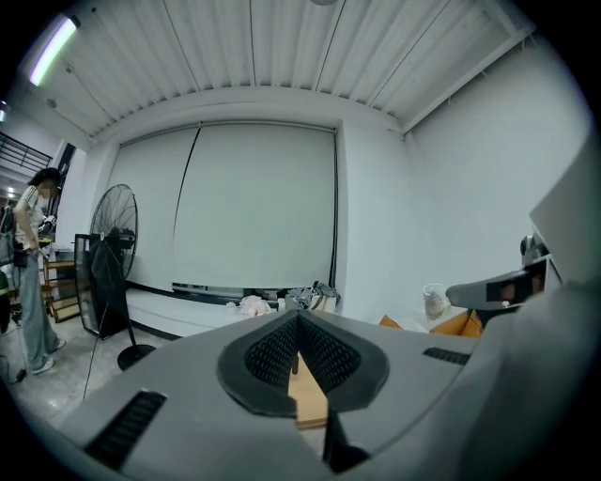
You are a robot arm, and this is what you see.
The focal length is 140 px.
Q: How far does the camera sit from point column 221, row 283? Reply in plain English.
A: I'd say 1.30 m.
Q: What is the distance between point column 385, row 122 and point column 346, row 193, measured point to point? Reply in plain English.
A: Around 1.25 m, point to point.
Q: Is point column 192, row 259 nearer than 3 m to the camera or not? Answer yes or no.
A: yes
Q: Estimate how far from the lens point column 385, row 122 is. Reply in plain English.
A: Depth: 1.33 m.
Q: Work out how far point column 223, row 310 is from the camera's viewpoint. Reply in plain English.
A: Its depth is about 1.28 m.
